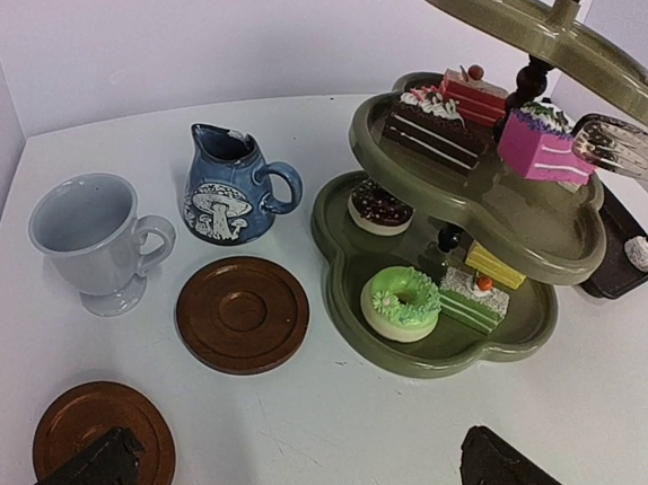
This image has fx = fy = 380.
If I put my fingers on the left side of the white mug, from the camera's view, are they between the white mug and the green doughnut?
A: yes
B: no
B: no
Flicking between left and right images of a stereo camera here, which would appear to jump less: the pink cake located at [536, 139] or the white mug?
A: the white mug
B: the pink cake
A: the white mug
For the pink cake and the green doughnut to be equally far from the camera by moving only the pink cake, should the pink cake go toward the camera or away from the camera?
A: away from the camera
B: toward the camera
A: away from the camera
Someone faces the lens and wants the white mug. Starting from the green doughnut, which way should they reach, their right or left?
A: right
B: left
A: right
Pushing it toward the image centre, which direction does the pink cake go: left or right?
A: left
B: right
A: left
